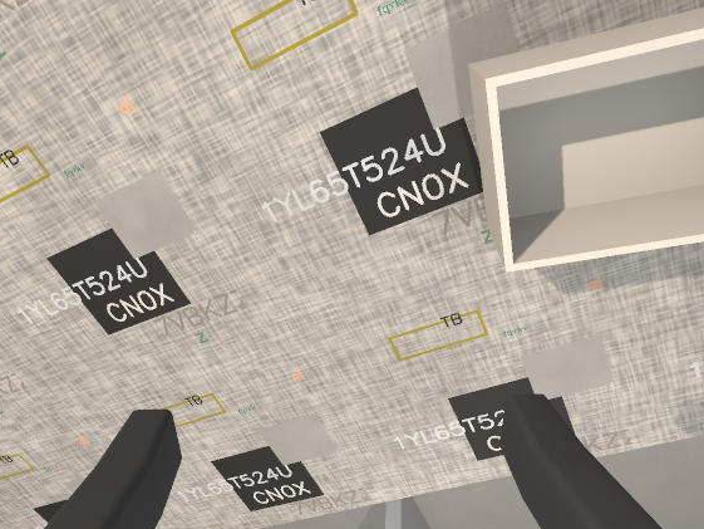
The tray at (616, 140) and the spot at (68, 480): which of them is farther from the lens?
the spot at (68, 480)
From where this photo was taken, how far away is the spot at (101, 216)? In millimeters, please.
approx. 270 millimeters
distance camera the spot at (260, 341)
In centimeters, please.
approx. 30.2 centimeters
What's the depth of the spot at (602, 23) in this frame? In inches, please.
approx. 8.1 inches
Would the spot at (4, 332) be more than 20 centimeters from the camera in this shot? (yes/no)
yes
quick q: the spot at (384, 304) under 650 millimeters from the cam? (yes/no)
yes
